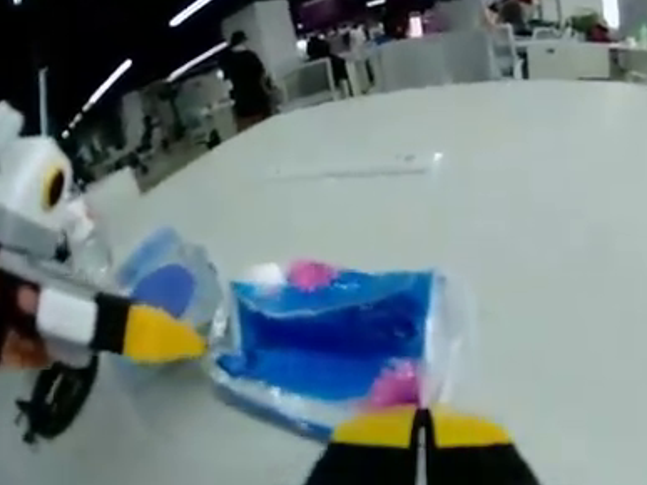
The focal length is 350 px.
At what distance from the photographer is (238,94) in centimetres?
327.4

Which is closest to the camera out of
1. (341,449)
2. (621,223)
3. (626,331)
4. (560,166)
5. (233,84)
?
(341,449)

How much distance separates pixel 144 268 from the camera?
35.4 centimetres

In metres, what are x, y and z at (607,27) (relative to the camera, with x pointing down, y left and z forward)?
(-1.943, -2.241, 1.820)

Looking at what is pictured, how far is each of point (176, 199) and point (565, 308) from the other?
0.64 metres

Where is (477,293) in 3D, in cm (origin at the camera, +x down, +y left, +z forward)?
(2.9, -8.6, 18.3)

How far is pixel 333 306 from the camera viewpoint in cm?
16.3

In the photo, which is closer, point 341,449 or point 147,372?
point 341,449

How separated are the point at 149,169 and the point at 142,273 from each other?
18.495 ft

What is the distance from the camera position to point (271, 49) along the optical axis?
16.501 feet

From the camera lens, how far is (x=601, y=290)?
146mm

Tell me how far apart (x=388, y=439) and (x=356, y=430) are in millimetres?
11

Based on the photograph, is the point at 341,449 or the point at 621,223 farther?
the point at 621,223

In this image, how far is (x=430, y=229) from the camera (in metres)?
0.26

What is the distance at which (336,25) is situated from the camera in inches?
120.10

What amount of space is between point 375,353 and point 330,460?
0.274 ft

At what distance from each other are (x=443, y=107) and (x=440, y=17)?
2035mm

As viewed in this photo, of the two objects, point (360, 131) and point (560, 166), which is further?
point (360, 131)

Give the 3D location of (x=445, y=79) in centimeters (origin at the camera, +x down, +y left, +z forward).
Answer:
(-59.2, -40.4, 110.0)

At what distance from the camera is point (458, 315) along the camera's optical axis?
0.17 metres

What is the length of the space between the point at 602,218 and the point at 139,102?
618.9cm

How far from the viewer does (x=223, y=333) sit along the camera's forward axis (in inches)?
7.82

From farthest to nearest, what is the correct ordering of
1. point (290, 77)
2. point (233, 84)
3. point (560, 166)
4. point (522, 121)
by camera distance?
point (233, 84), point (290, 77), point (522, 121), point (560, 166)
